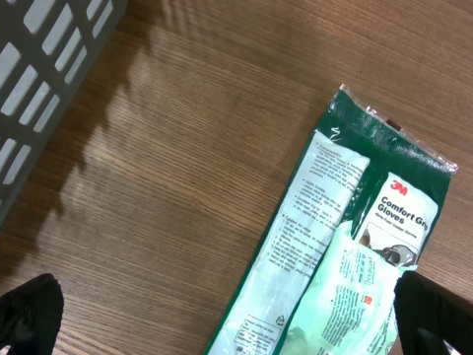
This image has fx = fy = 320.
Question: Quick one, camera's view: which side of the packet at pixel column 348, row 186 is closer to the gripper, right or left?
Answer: Left.

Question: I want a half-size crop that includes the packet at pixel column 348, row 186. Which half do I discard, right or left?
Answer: Left.

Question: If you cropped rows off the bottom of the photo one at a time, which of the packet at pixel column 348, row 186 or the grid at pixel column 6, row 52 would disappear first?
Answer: The packet.

